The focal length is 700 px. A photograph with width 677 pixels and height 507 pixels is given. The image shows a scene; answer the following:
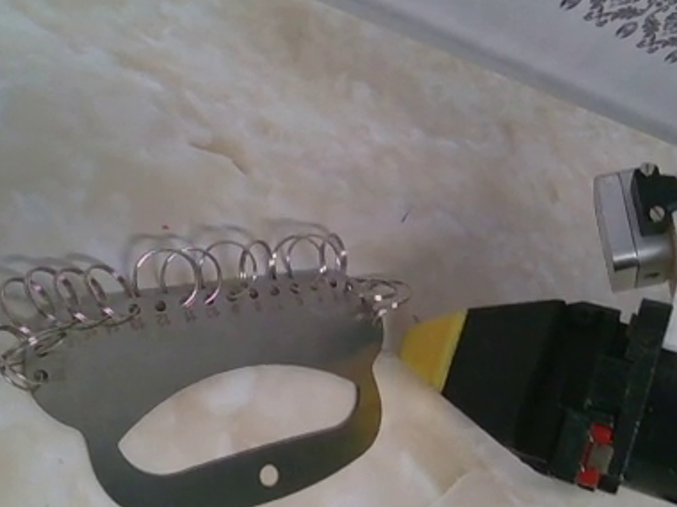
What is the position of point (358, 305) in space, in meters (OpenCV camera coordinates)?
(0.009, 0.023, 0.313)

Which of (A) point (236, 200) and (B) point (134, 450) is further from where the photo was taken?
(A) point (236, 200)

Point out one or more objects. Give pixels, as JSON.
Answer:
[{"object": "keyring", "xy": [248, 354]}]

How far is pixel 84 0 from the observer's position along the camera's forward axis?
0.994ft

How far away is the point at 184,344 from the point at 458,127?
22.9cm

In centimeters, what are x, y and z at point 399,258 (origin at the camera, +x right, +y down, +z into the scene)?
(3.0, 0.3, 34.2)

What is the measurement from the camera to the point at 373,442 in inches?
11.32

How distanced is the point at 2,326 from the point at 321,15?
0.24 metres

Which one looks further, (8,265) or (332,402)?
(332,402)

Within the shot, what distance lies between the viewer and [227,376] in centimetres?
26.3

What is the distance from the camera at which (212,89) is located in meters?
0.32

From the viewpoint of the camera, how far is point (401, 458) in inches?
11.48

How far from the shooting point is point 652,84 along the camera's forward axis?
564 millimetres

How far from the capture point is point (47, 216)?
9.90 inches

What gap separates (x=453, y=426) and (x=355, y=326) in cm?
6.6

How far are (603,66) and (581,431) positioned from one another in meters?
0.38

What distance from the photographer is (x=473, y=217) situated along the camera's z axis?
1.272 ft

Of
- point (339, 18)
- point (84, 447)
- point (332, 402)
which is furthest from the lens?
point (339, 18)
